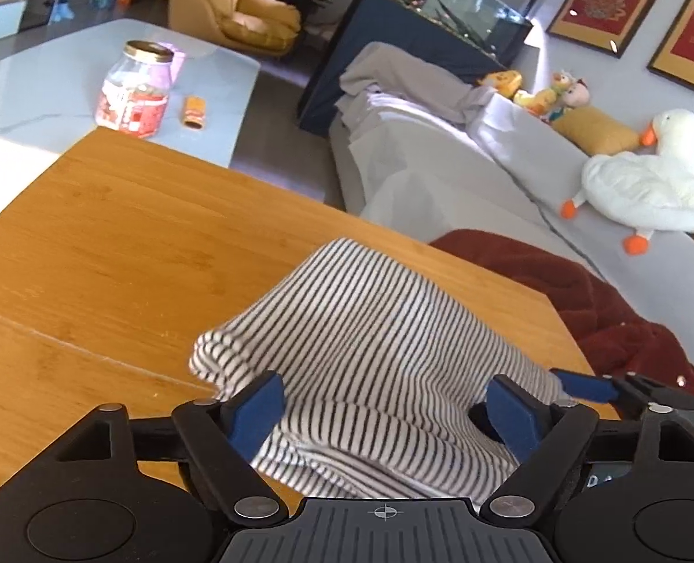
The wooden table at <110, 243> is it farther from camera than the dark red blanket at <585, 300>? no
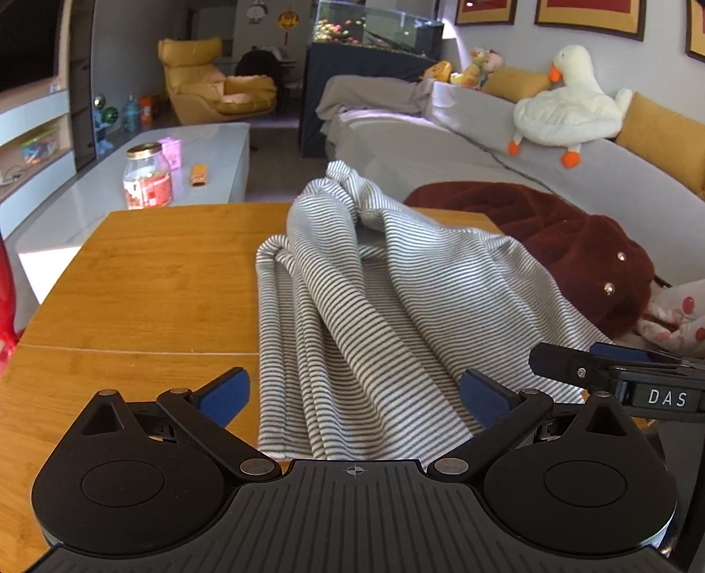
The striped garment at <379, 317> is it farther from camera than the surface at <257, 40>? no
